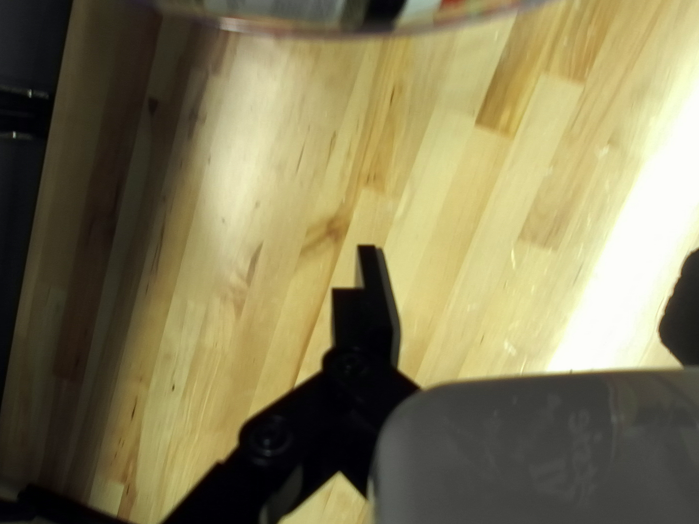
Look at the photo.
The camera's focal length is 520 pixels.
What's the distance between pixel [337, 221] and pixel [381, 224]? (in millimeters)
40mm.

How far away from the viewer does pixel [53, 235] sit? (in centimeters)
49.0cm.

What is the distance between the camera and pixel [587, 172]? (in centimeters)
43.8cm.

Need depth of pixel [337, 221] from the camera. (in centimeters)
46.4cm.

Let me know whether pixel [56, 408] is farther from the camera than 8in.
Yes.

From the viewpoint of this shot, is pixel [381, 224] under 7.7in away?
No.

